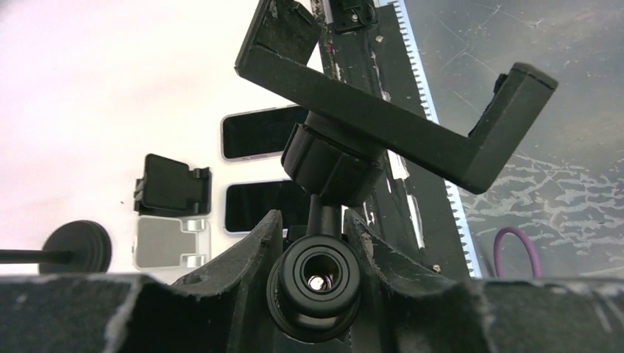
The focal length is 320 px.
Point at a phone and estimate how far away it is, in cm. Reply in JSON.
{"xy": [256, 130], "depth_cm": 48.5}
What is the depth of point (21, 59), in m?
0.607
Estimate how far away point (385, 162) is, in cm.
45.3
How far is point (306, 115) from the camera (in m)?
0.477
